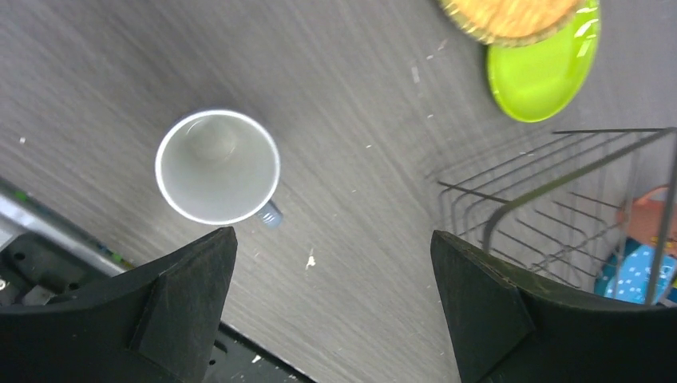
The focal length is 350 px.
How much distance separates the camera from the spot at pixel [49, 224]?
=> Around 24.9 centimeters
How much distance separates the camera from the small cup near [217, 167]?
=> Around 27.1 centimeters
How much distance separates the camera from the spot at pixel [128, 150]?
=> Around 25.4 centimeters
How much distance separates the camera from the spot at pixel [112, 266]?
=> Around 27.6 centimeters
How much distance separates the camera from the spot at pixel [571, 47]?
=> Around 37.4 centimeters
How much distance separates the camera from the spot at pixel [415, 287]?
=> Around 41.8 centimeters
